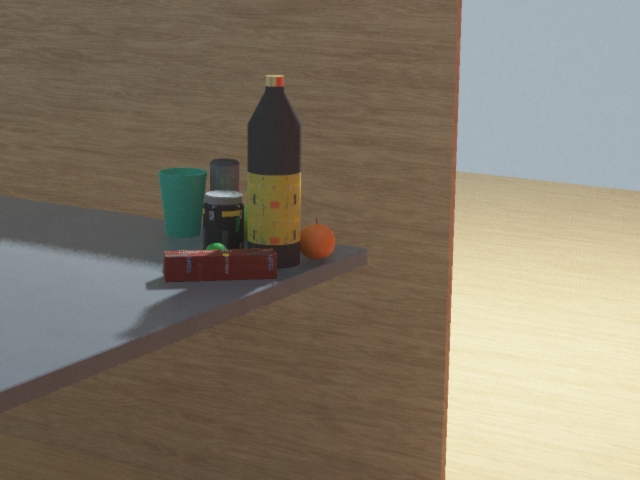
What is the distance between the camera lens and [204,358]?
3.156 m

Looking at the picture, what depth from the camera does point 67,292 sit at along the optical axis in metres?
2.212

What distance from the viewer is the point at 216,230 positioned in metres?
2.426

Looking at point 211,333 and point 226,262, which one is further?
point 211,333

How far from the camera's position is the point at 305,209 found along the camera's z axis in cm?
295.3

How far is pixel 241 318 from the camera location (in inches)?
121.49

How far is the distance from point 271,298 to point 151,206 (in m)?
0.941

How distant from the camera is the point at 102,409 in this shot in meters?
3.335

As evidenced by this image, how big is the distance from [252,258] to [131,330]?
0.335m

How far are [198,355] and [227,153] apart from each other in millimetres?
459

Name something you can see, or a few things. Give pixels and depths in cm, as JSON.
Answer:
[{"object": "cup", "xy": [182, 200], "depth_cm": 256.9}, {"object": "bottle", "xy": [274, 175], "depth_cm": 234.2}]

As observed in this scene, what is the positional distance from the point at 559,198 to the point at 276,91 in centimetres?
435.5

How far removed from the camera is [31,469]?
3.287m

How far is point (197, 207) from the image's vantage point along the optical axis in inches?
101.85

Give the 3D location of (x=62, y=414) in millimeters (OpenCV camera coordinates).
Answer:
(-603, 409, 3402)

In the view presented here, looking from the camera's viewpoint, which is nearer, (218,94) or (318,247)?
(318,247)

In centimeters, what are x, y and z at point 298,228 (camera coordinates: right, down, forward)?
(-3.5, -1.9, 238.9)
